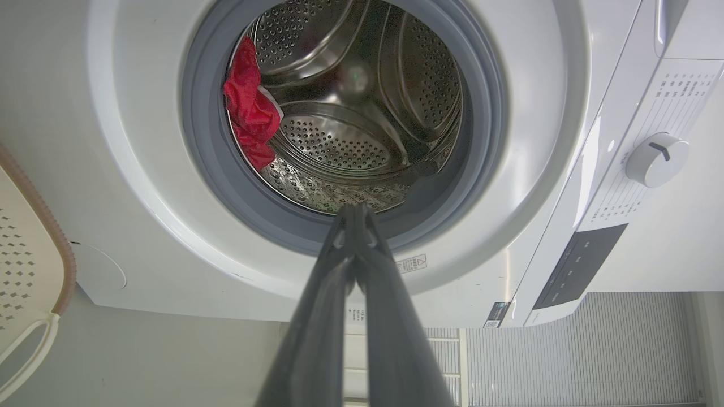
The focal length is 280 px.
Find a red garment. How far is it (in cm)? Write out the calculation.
Location: (252, 109)
Edges: (229, 112), (267, 98)
Size in the image = √((267 − 229)² + (112 − 98)²) = 40 px
True size ≈ 5.6 cm
Depth = focal length × true size ÷ size in the image = 280 × 5.6 ÷ 40 = 39.2 cm
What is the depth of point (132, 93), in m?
0.289
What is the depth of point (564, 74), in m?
0.254
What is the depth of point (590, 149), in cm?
28.3
